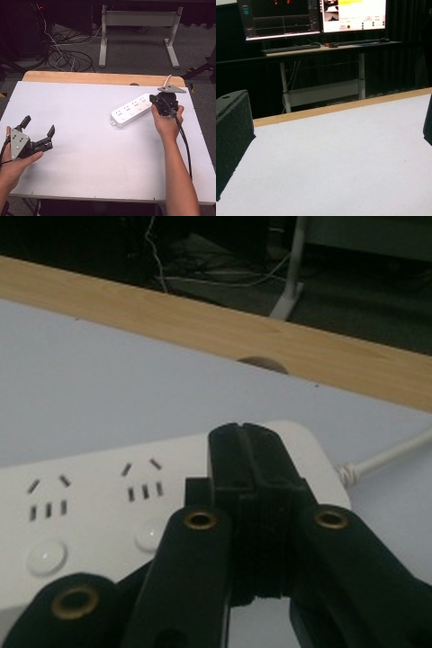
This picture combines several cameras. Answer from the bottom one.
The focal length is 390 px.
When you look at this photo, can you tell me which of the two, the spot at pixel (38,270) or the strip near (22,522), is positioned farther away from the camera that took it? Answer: The spot at pixel (38,270)
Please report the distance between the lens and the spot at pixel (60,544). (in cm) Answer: ~15.3 cm
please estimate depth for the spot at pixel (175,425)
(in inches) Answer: ~9.7 in
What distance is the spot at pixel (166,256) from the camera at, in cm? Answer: ~201.2 cm
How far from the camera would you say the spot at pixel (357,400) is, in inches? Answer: ~10.7 in
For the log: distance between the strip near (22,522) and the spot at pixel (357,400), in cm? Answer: ~21.7 cm
